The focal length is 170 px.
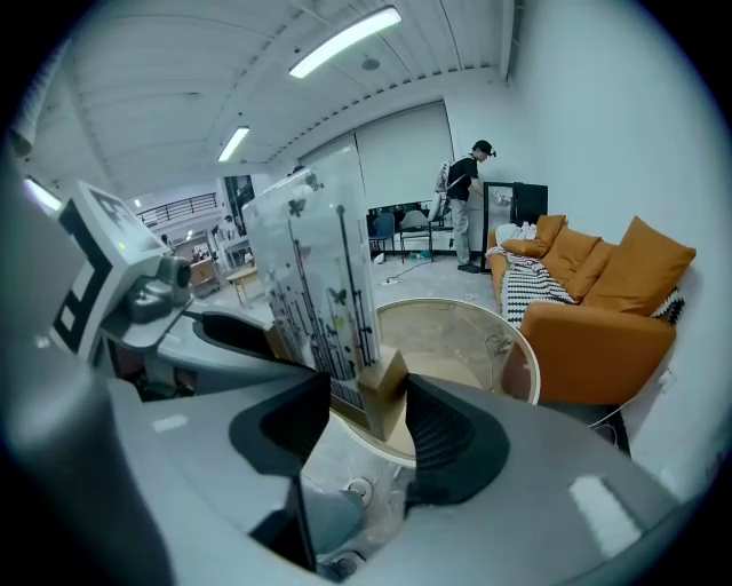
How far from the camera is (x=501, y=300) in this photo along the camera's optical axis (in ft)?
2.474

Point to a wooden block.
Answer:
(382, 394)

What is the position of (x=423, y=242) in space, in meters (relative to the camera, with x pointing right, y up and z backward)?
(0.938, 0.799, -2.766)

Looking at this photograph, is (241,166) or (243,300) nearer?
(243,300)

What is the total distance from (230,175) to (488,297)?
5.610 m

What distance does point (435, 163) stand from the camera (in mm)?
2253

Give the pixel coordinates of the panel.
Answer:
(315, 275)

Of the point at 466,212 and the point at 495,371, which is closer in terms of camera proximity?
the point at 495,371

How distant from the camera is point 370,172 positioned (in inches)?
114.16

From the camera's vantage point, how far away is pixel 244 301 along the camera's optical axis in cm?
223.8

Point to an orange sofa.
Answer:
(618,285)

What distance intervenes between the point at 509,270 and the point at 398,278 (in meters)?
1.269

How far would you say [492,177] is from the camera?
1760 mm

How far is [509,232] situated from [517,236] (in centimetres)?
8.7

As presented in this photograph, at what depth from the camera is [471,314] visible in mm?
594

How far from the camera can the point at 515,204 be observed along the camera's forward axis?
1368mm

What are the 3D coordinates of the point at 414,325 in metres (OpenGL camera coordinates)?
(0.202, -0.156, -0.723)

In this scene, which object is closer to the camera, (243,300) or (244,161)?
(243,300)

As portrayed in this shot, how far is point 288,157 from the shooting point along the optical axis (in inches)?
134.48

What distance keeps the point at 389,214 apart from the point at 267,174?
400.2 centimetres
